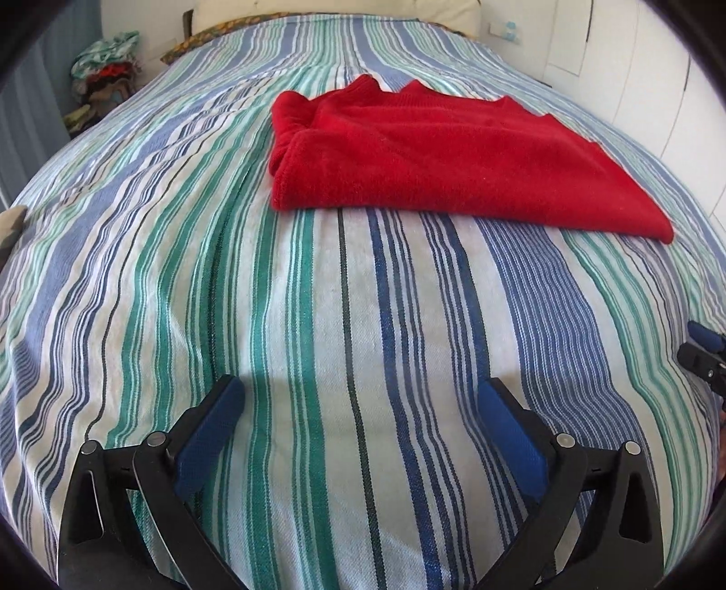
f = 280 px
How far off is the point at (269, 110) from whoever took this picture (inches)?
Its depth is about 9.3 in.

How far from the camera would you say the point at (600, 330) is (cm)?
9.5 cm, roughly.

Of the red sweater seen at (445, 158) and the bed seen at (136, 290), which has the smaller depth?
It's the bed.

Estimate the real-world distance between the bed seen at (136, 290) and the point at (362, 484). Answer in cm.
They're about 13.0 cm apart.

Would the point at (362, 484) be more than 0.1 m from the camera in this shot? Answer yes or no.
No.

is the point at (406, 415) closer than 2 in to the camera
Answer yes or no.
No.

